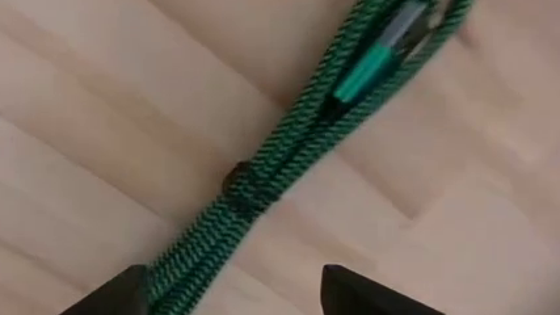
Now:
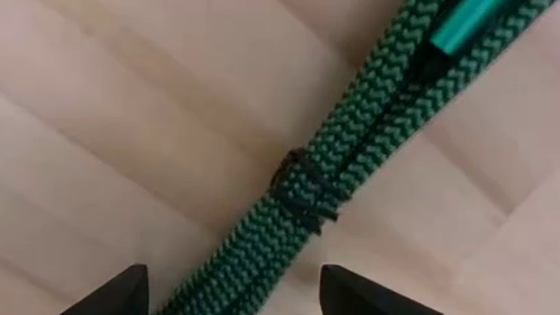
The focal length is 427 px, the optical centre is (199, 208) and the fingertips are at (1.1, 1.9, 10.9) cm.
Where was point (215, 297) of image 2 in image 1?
[172, 272]
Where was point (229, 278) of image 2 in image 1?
[186, 256]
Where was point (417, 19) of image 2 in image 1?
[326, 77]
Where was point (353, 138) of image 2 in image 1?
[281, 156]
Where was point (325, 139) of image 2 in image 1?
[263, 156]
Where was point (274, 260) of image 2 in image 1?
[221, 241]
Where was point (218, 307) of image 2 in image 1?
[173, 279]
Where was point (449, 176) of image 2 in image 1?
[358, 186]
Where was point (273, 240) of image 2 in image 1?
[221, 226]
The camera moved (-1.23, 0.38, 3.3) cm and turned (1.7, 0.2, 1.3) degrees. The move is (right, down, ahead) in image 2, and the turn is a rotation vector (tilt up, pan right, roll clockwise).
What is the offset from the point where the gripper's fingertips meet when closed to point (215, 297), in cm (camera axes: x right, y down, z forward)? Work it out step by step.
In image 1: (172, 272)
Lens distortion: small
With the camera's turn undone = (172, 272) rotated by (-1.7, -0.2, -1.3) degrees = (172, 286)
Disparity in x = 172 − 215 = -43 px
Pixels from centre = 172 − 199 = -27 px
Depth = (focal length × move right − pixels from centre × move ahead) ÷ disparity = (427 × (-1.23) − (-27) × 3.3) ÷ (-43) = (-525.21 − (-89.1)) ÷ (-43) = -436.11 ÷ (-43) = 10.1 cm
Right of the camera = (x − centre x) × depth ÷ focal length = (215 − 199) × 10.1 ÷ 427 = 0.4 cm
Down from the camera = (y − centre y) × depth ÷ focal length = (297 − 208) × 10.1 ÷ 427 = 2.1 cm
From the fingertips = (right, down, depth) − fingertips = (0.4, 2.1, 10.1) − (1.1, 1.9, 10.9) = (-0.7, 0.2, -0.8) cm
Between the fingers? yes
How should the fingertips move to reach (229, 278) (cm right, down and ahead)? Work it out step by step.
In image 1: (186, 256)
Lens distortion: small
With the camera's turn undone = (186, 256) rotated by (-1.7, -0.2, -1.3) degrees = (186, 269)
Disparity in x = 186 − 229 = -43 px
Pixels from centre = 186 − 199 = -13 px
Depth = (focal length × move right − pixels from centre × move ahead) ÷ disparity = (427 × (-1.23) − (-13) × 3.3) ÷ (-43) = (-525.21 − (-42.9)) ÷ (-43) = -482.31 ÷ (-43) = 11.2 cm
Right of the camera = (x − centre x) × depth ÷ focal length = (229 − 199) × 11.2 ÷ 427 = 0.8 cm
Down from the camera = (y − centre y) × depth ÷ focal length = (278 − 208) × 11.2 ÷ 427 = 1.8 cm
From the fingertips = (right, down, depth) − fingertips = (0.8, 1.8, 11.2) − (1.1, 1.9, 10.9) = (-0.3, -0.1, 0.3) cm
Between the fingers? yes
